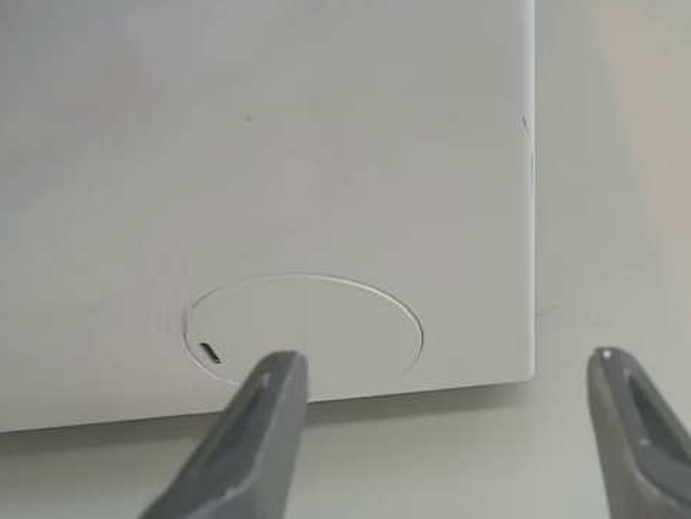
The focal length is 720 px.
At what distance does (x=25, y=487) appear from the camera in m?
0.413

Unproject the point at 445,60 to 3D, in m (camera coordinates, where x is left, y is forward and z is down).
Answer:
(-0.029, 0.203, -0.057)

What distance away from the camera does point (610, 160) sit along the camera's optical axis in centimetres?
47.0

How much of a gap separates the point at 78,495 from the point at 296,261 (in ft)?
0.710

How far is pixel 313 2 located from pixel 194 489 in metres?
0.145

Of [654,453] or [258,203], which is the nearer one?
[654,453]

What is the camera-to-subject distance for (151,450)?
16.04 inches

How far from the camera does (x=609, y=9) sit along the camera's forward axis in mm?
578

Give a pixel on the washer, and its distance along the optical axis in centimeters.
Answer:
(123, 68), 21.3 centimeters

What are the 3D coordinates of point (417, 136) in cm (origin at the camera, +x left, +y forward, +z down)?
(-2.3, 22.6, -3.9)

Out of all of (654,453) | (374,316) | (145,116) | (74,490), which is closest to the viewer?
(654,453)

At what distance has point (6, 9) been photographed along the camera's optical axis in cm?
19.9

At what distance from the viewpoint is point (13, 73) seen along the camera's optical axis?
21.5 cm

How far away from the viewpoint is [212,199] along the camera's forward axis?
253mm

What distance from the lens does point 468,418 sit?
37.2 cm

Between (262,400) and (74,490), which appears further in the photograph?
(74,490)

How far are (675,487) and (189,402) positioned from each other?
31.8 cm

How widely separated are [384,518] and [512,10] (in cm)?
25.3
